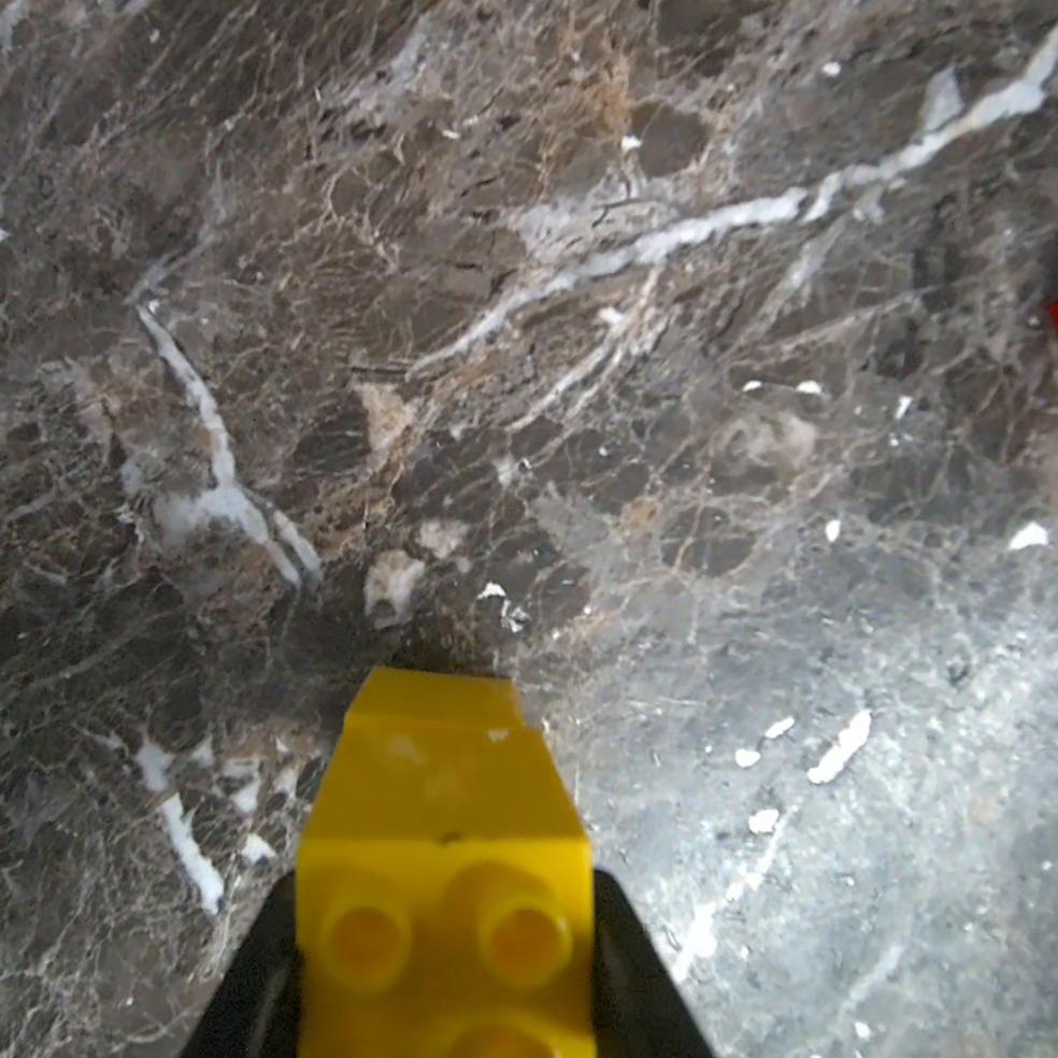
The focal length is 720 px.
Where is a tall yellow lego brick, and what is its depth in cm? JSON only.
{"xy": [443, 855], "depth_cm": 7.5}
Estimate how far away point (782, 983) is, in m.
0.156
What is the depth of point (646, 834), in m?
0.158
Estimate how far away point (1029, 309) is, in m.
0.156
